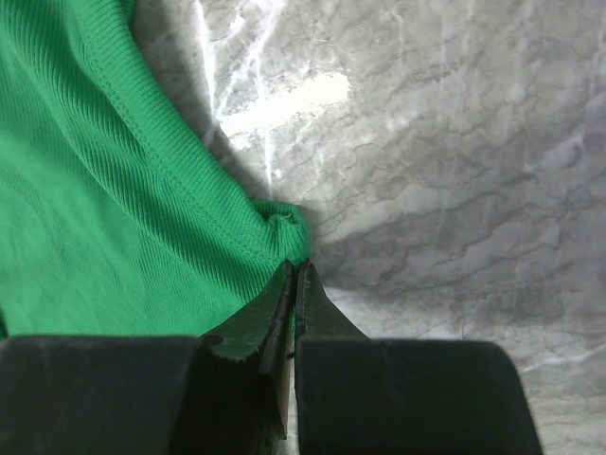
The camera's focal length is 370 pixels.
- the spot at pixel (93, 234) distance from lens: 18 centimeters
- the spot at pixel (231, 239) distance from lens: 15 centimeters
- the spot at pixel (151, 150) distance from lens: 14 centimeters
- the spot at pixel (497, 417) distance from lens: 3 centimeters
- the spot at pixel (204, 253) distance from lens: 16 centimeters
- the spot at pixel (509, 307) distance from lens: 13 centimeters
